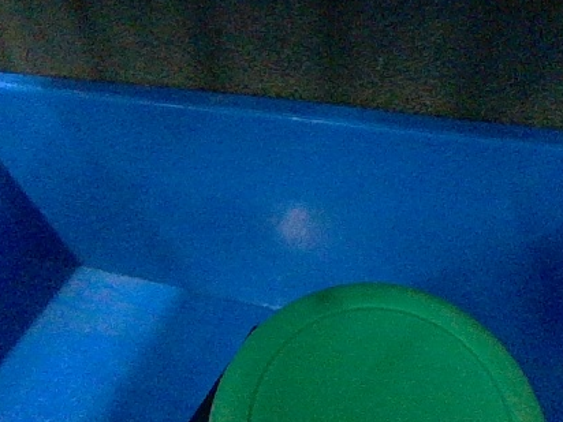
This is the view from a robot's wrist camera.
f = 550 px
[request] At which pixel can you see the green button, and how far away, in mm?
[reply] (380, 414), 65 millimeters
[request] Is pixel (219, 191) in excess of 580 millimeters from the lens? True or false?
[reply] false
[request] Camera distance of pixel (498, 306)? A rough figure will do.
[reply] 320 millimeters
